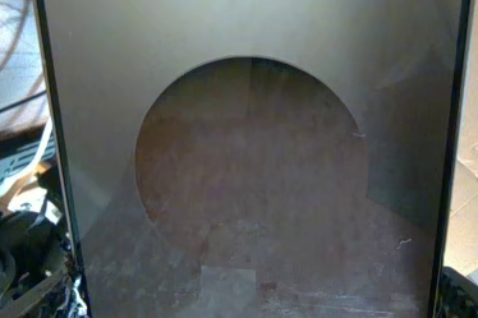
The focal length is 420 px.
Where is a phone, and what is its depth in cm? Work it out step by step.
Location: (253, 31)
Opposite edges: (58, 141), (455, 141)
Size in pixels = 455 - 58 = 397 px
Physical size ≈ 8.0 cm
Depth = focal length · physical size / size in pixels = 420 · 8.0 / 397 = 8.5 cm
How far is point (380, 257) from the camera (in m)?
0.088
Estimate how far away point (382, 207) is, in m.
0.085
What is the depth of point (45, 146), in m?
0.599
